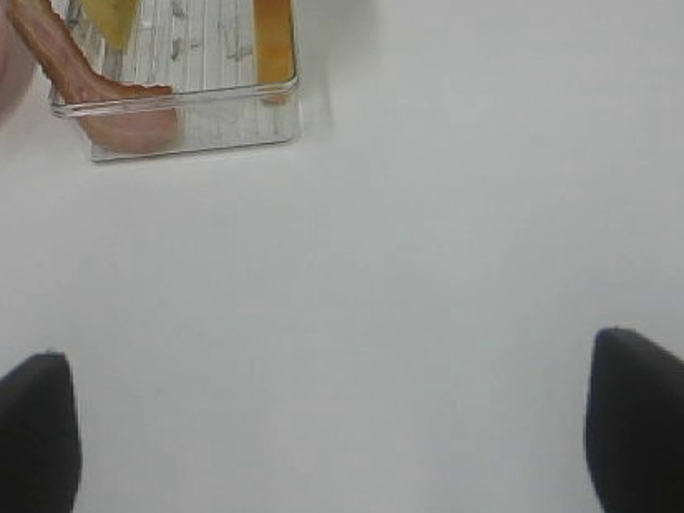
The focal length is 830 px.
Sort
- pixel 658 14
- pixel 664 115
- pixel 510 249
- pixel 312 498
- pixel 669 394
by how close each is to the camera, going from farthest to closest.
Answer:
pixel 658 14, pixel 664 115, pixel 510 249, pixel 312 498, pixel 669 394

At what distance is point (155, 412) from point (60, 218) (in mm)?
131

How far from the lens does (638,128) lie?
1.500ft

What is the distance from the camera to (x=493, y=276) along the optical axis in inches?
15.94

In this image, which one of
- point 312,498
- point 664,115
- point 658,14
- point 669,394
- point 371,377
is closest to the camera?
point 669,394

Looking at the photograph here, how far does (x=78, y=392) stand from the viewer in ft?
1.246

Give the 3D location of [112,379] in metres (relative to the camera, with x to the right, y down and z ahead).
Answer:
(-0.105, 0.056, 0.383)

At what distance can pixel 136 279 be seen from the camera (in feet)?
1.360

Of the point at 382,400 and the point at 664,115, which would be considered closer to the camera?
the point at 382,400

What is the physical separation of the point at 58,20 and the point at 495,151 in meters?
0.246

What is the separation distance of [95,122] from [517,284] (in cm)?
23.4

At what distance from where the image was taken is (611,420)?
0.381ft

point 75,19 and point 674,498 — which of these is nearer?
point 674,498

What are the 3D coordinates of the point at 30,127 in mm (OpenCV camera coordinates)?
(-184, -76, 482)

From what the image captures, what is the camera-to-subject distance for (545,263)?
408 millimetres

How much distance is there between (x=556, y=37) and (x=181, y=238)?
0.259 metres

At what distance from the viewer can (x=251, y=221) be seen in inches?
17.03

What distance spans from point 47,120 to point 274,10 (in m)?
0.160

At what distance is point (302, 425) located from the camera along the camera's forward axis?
1.196ft

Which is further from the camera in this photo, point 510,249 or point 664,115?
point 664,115

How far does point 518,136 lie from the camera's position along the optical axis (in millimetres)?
458

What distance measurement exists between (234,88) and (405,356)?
164 mm

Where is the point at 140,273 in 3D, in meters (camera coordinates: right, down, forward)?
(-0.101, 0.008, 0.417)
